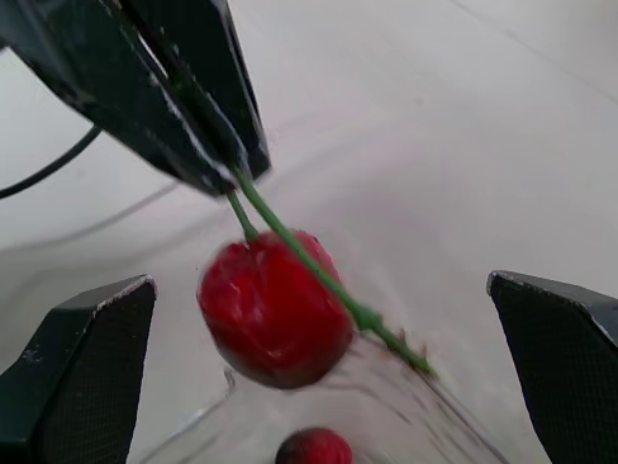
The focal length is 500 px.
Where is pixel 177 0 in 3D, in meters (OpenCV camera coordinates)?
(-0.019, -0.033, 0.072)

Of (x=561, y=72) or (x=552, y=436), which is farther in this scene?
(x=561, y=72)

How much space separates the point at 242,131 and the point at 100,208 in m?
0.251

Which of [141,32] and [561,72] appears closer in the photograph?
[141,32]

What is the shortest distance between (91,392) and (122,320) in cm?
1.5

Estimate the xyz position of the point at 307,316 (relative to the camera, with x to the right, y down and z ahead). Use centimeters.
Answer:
(0.0, 1.5, 8.8)

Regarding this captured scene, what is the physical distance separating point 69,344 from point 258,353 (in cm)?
3.4

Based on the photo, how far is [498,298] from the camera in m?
0.102

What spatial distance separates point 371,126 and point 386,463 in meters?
0.189

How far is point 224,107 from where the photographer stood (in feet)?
0.261

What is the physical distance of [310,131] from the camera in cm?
31.2

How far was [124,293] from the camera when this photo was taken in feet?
0.264

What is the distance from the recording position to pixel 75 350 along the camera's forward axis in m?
0.063

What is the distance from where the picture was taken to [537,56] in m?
0.318

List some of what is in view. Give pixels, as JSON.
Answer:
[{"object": "green stem", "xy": [304, 256]}]

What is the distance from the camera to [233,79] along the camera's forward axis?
0.078 meters

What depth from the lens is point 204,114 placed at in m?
0.079

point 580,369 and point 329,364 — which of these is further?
point 329,364
